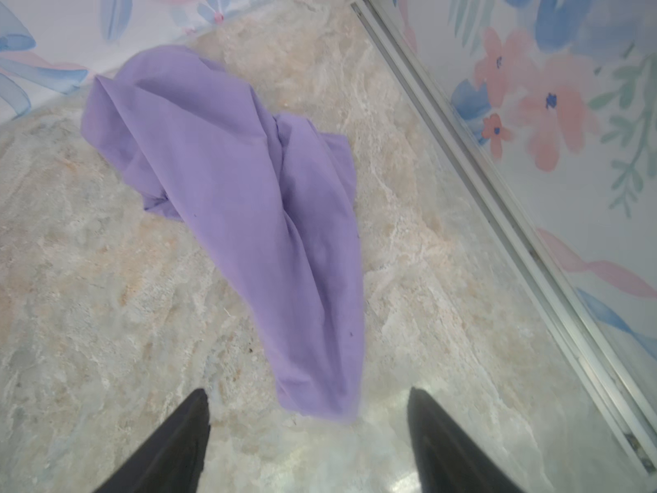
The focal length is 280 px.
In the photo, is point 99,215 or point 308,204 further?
point 99,215

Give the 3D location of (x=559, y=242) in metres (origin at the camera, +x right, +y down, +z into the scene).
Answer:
(0.248, -0.004, 0.317)

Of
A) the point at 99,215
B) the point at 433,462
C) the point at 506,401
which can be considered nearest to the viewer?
the point at 433,462

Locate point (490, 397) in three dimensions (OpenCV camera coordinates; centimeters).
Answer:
(14.2, 12.5, 25.6)

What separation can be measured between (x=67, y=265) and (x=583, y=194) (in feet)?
1.769

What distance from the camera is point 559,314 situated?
10.96 inches

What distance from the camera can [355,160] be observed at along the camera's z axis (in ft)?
1.036

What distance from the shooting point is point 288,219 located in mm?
255

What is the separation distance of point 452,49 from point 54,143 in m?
0.516

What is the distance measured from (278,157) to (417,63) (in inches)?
10.41

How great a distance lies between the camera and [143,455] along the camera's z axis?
0.221 ft

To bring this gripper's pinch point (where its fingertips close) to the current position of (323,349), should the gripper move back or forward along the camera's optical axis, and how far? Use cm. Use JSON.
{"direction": "forward", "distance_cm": 13.9}

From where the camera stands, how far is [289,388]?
0.224 meters

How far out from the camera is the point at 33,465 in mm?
250

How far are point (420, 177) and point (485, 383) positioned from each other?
0.197 metres

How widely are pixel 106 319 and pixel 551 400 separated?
17.20 inches

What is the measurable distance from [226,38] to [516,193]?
41.6cm

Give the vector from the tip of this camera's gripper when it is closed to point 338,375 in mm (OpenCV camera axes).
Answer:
(15, 52, 141)

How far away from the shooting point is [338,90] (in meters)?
0.339

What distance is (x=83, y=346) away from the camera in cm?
27.5

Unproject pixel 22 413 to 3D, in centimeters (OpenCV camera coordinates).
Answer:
(-31.6, 16.2, 26.1)

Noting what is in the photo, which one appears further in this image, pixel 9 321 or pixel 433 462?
pixel 9 321

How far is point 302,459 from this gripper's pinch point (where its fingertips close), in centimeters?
20.1

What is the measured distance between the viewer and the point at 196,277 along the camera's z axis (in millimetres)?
289

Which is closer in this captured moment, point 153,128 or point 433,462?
point 433,462

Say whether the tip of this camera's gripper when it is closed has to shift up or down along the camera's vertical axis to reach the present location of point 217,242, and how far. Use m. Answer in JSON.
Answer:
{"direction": "up", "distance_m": 0.053}

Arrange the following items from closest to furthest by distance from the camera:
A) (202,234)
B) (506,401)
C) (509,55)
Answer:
(202,234), (506,401), (509,55)
